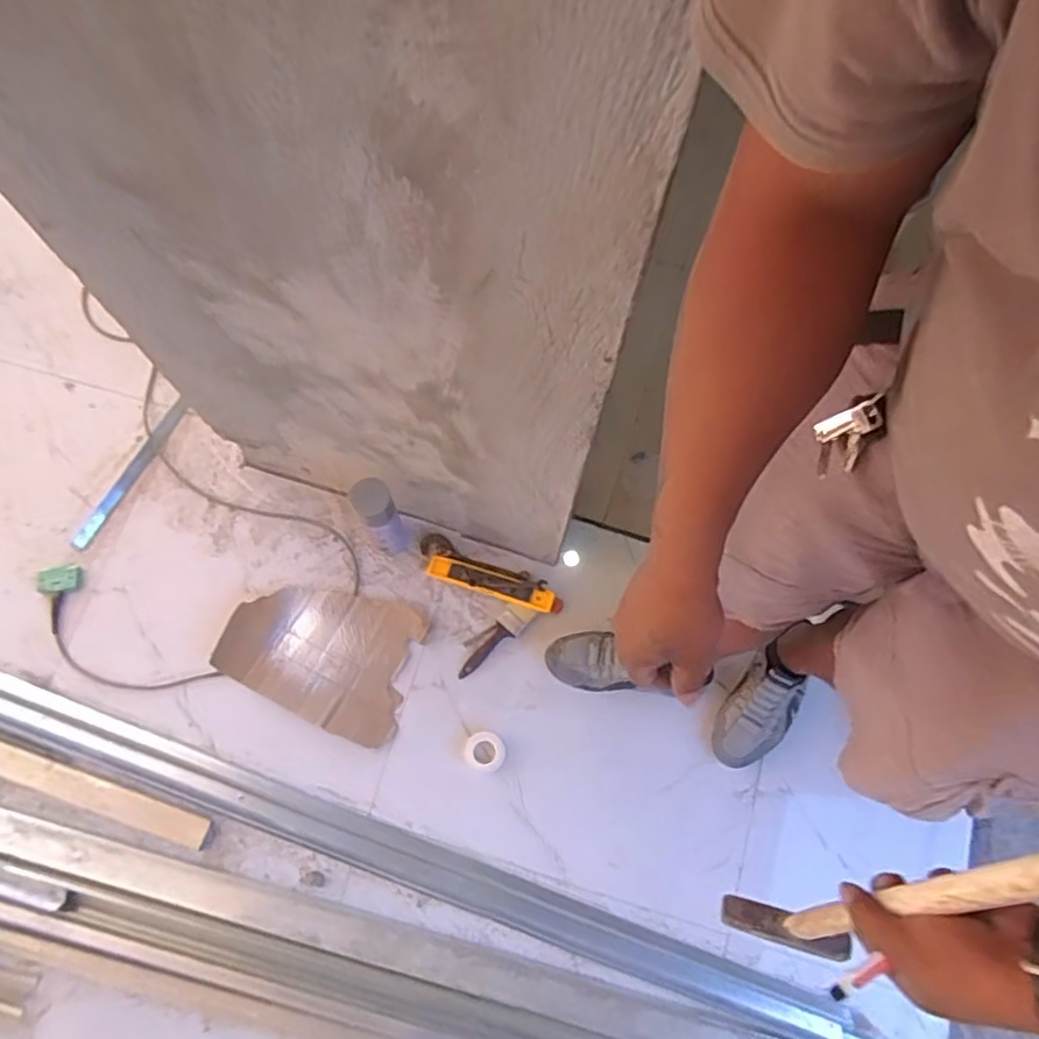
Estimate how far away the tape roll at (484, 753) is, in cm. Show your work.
Edges: (462, 752), (506, 752)
Actual size across the line of sight ≈ 7.2 cm
Size in pixels = 506 - 462 = 44 px
Focal length ≈ 680 px
Distance = focal length * actual size / size in pixels = 680 * 7.2 / 44 = 111.3 cm
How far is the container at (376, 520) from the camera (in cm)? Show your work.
Edges: (361, 479), (396, 555)
Actual size across the line of sight ≈ 13.9 cm
Size in pixels = sqrt((396 - 361)^2 + (555 - 479)^2) = 84 px
Distance = focal length * actual size / size in pixels = 680 * 13.9 / 84 = 112.5 cm
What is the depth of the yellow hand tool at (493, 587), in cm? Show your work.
Edges: (428, 560), (561, 605)
Actual size across the line of sight ≈ 24.7 cm
Size in pixels = sqrt((561 - 428)^2 + (605 - 560)^2) = 140 px
Distance = focal length * actual size / size in pixels = 680 * 24.7 / 140 = 120.0 cm
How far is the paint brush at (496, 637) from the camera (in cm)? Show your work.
Edges: (459, 680), (532, 610)
Actual size across the line of sight ≈ 17.4 cm
Size in pixels = sqrt((532 - 459)^2 + (680 - 610)^2) = 101 px
Distance = focal length * actual size / size in pixels = 680 * 17.4 / 101 = 117.1 cm
